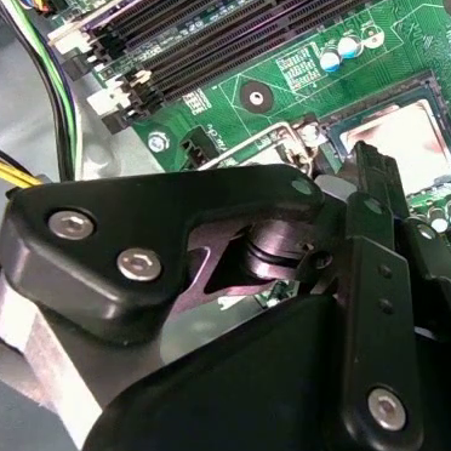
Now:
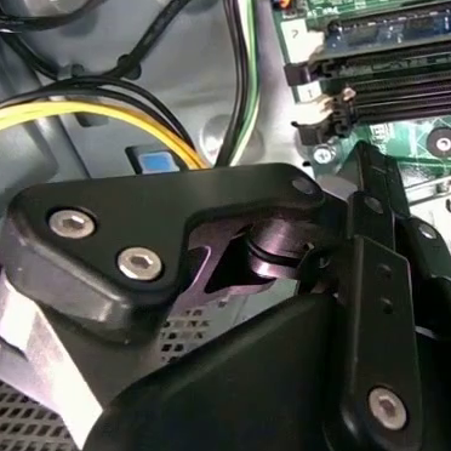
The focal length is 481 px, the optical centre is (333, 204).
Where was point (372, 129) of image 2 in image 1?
[188, 103]
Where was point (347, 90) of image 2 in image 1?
[141, 72]
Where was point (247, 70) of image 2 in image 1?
[51, 82]
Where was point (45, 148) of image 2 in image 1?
out of view
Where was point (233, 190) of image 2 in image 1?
on the gripper
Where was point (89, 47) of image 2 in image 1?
out of view
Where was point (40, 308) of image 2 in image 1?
on the gripper
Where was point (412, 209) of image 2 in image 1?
hidden
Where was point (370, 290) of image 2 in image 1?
on the gripper
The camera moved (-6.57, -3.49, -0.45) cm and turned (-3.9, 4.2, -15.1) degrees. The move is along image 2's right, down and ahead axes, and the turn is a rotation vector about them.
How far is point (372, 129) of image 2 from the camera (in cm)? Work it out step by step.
Match in image 1: (188, 103)
Lens distortion: small
Corrected for the turn = (188, 103) rotated by (3.9, -4.2, 15.1) degrees = (183, 25)
Disparity in x = 183 - 372 = -189 px
Pixels from centre = 183 - 333 = -150 px
Depth = (focal length * move right - pixels from centre * move ahead) / disparity = (481 * (-6.57) - (-150) * (-0.45)) / (-189) = (-3160.17 - 67.5) / (-189) = -3227.67 / (-189) = 17.1 cm
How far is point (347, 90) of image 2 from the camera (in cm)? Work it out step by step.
Match in image 1: (141, 72)
Lens distortion: small
Corrected for the turn = (141, 72) rotated by (3.9, -4.2, 15.1) degrees = (142, -22)
Disparity in x = 142 - 347 = -205 px
Pixels from centre = 142 - 333 = -191 px
Depth = (focal length * move right - pixels from centre * move ahead) / disparity = (481 * (-6.57) - (-191) * (-0.45)) / (-205) = (-3160.17 - 85.95) / (-205) = -3246.12 / (-205) = 15.8 cm
